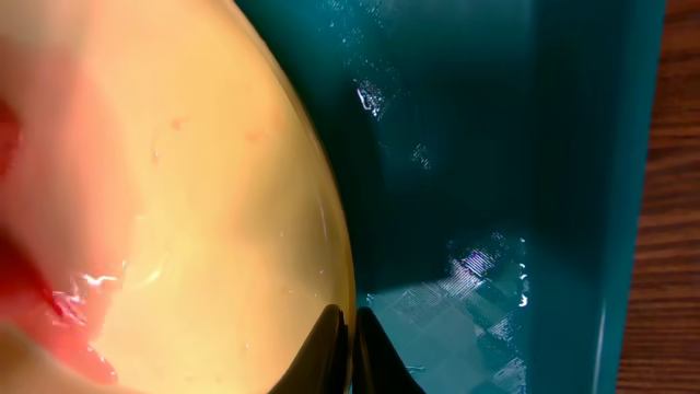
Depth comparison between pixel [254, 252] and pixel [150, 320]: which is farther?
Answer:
pixel [150, 320]
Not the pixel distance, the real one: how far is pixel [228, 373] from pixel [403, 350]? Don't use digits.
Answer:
sixty-two millimetres
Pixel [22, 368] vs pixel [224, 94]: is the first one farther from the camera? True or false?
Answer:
true
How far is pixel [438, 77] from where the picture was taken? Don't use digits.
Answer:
eighty-three millimetres
